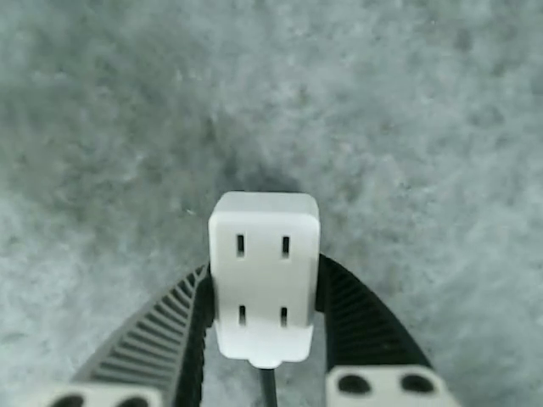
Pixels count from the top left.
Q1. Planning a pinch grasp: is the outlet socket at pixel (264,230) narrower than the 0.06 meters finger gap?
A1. Yes.

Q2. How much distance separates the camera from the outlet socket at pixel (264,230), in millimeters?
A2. About 102 millimeters.

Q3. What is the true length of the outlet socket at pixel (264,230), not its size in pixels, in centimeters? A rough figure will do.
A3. About 6 centimeters.

